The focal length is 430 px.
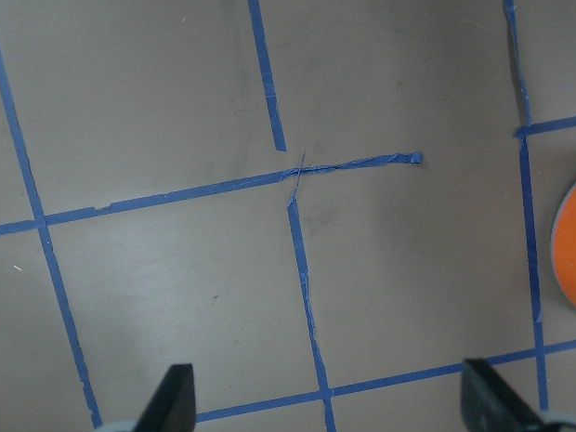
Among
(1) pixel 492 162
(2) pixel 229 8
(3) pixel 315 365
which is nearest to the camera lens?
(2) pixel 229 8

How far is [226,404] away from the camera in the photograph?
45.9cm

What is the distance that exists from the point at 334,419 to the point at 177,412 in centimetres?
38.6

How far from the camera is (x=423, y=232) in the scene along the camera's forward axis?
1.432 ft

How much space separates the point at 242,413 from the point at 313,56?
0.374 metres

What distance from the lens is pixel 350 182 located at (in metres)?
0.426

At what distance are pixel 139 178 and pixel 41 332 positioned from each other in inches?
7.46

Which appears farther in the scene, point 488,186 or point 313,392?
point 313,392

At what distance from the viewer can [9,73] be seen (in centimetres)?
40.1

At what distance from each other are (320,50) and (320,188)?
13.0cm

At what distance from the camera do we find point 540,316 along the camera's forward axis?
0.454 m

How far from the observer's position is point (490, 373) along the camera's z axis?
13.1 centimetres

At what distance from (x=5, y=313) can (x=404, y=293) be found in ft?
1.335

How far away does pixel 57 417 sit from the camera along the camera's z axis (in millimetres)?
455

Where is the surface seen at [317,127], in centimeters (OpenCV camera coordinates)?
(2.8, -8.6, 41.7)

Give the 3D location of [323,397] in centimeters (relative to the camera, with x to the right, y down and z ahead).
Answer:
(3.8, 19.4, 46.1)

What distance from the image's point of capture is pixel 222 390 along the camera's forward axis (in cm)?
45.6

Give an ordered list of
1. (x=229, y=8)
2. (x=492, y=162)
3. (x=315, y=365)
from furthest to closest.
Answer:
(x=315, y=365)
(x=492, y=162)
(x=229, y=8)

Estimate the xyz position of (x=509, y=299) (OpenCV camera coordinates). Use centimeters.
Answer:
(23.3, 8.8, 45.0)

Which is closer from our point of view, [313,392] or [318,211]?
[318,211]

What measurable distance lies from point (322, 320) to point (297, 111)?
0.700 ft

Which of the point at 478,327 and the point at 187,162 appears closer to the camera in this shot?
the point at 187,162

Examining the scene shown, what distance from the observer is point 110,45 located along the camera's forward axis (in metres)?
0.400
